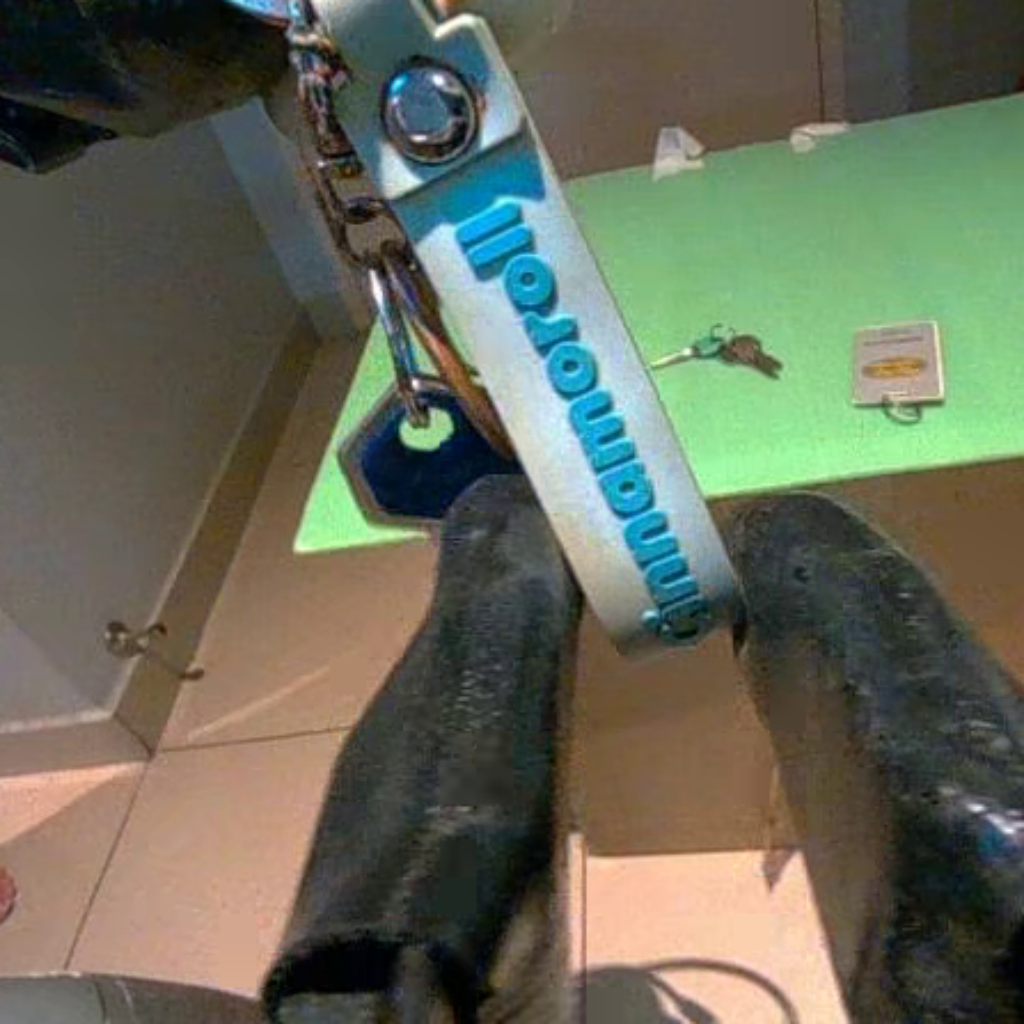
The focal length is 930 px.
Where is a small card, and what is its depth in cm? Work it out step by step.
Pixel: (894, 358)
Endpoints: (853, 363), (940, 363)
Apparent size = 940 − 853 = 87 px
Real size ≈ 4.9 cm
Distance = focal length × real size ÷ apparent size = 930 × 4.9 ÷ 87 = 52.4 cm
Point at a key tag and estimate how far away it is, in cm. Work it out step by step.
Pixel: (427, 101)
Endpoints: (457, 323), (590, 257)
Apparent size = √((590 − 457)² + (323 − 257)²) = 148 px
Real size ≈ 1.3 cm
Distance = focal length × real size ÷ apparent size = 930 × 1.3 ÷ 148 = 8.2 cm
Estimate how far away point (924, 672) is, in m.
0.065
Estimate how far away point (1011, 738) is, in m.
0.060
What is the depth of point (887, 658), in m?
0.067
